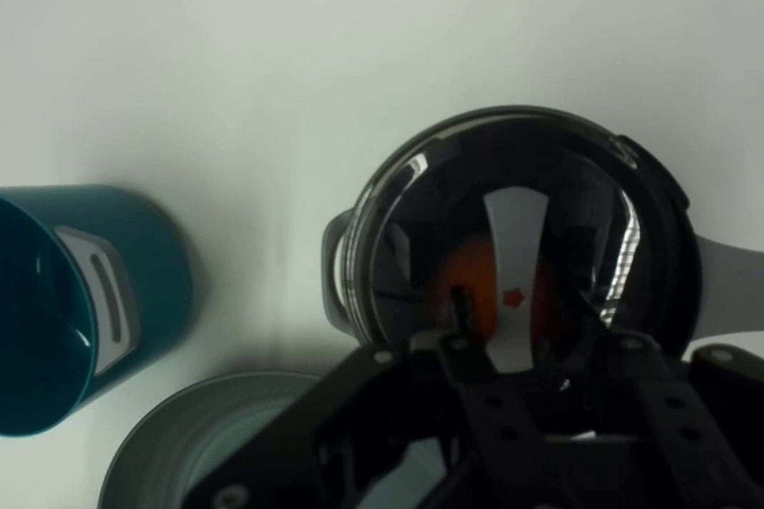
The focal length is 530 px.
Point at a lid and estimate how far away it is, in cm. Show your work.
Location: (518, 212)
Edge pixels: (346, 249), (681, 211)
Apparent size = sqrt((681 - 346)**2 + (249 - 211)**2) = 337 px
Real size ~ 10.3 cm
Distance = focal length * real size / apparent size = 530 * 10.3 / 337 = 16.2 cm
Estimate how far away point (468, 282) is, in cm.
16.4
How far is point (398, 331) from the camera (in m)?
0.17
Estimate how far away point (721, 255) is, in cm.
16.9
